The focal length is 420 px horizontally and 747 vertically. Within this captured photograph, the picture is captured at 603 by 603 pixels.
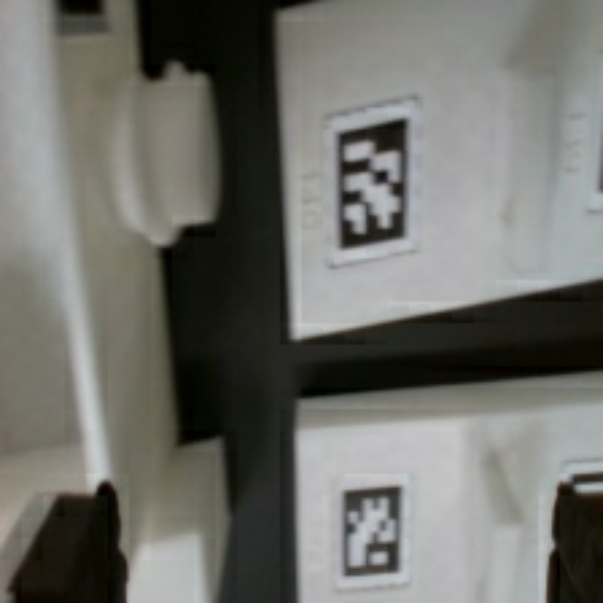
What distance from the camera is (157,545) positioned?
12.6 cm

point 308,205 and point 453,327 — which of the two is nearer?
point 308,205

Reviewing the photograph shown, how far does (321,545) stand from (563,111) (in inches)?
4.17

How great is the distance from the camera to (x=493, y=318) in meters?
0.144

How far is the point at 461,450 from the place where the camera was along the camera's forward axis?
141 millimetres

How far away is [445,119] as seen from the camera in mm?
120

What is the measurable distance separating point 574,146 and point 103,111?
124 mm

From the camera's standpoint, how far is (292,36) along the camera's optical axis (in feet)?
0.383

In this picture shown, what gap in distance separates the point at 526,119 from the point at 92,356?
0.351ft

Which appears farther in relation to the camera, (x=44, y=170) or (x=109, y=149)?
(x=44, y=170)

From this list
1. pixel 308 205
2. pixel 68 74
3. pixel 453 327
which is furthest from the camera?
pixel 453 327

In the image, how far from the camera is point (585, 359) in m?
0.147

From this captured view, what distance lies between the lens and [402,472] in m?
0.142

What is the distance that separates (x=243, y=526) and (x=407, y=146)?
97mm

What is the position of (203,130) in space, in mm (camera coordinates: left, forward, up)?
(24, 99, 22)

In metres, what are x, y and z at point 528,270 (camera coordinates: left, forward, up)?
(-0.057, 0.109, 0.004)

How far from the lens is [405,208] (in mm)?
124

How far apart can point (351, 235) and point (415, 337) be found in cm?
3.6

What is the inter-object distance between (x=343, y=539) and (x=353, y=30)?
0.306 feet

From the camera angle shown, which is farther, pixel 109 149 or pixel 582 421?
pixel 582 421

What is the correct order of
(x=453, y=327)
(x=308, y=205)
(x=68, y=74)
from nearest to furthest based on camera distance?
(x=68, y=74) < (x=308, y=205) < (x=453, y=327)

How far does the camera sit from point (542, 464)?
0.141m

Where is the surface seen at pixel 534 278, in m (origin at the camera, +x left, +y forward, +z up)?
(-0.068, 0.128, 0.003)
